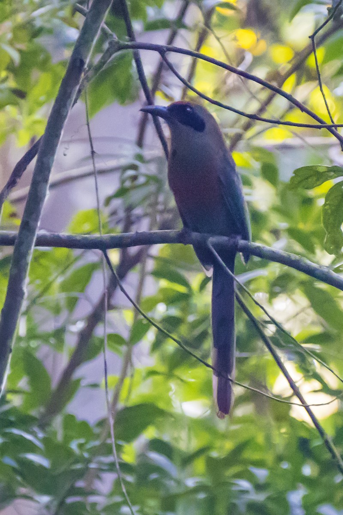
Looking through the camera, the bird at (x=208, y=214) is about 98.9 cm away.
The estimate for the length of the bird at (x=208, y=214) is 38.0 cm.
